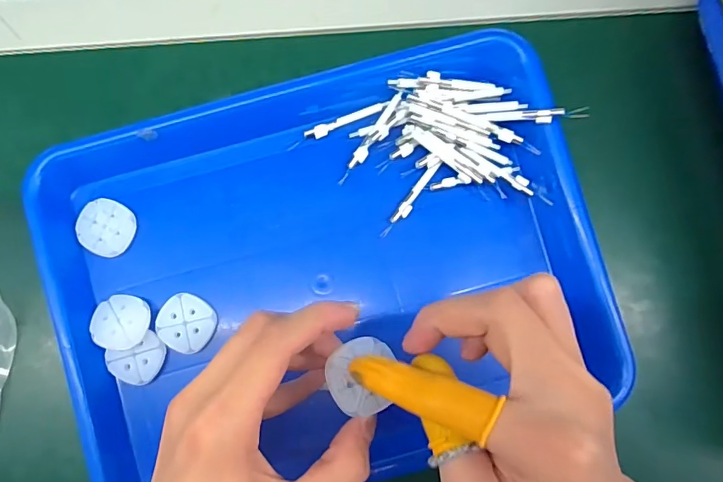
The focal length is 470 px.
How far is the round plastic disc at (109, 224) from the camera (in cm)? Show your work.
Edge pixels: (74, 227), (137, 227)
Real span ≈ 4.1 cm
Span in pixels = 137 - 74 = 63 px
Depth = focal length · real span / span in pixels = 470 · 4.1 / 63 = 30.6 cm
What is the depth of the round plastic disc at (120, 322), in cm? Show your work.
Edge pixels: (90, 322), (150, 322)
Real span ≈ 3.8 cm
Span in pixels = 150 - 90 = 60 px
Depth = focal length · real span / span in pixels = 470 · 3.8 / 60 = 29.8 cm
